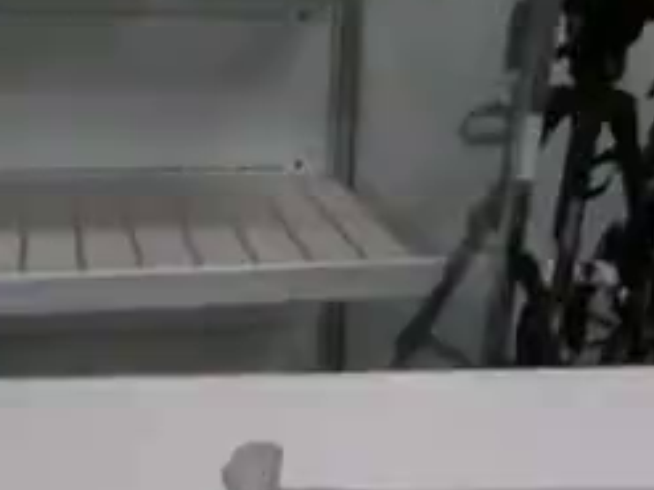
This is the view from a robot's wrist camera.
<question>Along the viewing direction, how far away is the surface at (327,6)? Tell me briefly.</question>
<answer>Estimated at 119.6 cm.</answer>
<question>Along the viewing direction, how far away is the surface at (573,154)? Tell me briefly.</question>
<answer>Estimated at 108.5 cm.</answer>
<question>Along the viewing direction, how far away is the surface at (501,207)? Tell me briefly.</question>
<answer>Estimated at 83.6 cm.</answer>
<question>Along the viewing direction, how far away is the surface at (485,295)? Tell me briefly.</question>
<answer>Estimated at 86.2 cm.</answer>
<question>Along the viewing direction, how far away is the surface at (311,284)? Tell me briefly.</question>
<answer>Estimated at 88.6 cm.</answer>
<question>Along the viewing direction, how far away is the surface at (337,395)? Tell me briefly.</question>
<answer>Estimated at 50.1 cm.</answer>
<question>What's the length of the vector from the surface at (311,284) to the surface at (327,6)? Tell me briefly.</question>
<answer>Approximately 47.1 cm.</answer>
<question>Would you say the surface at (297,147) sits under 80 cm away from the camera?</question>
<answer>no</answer>
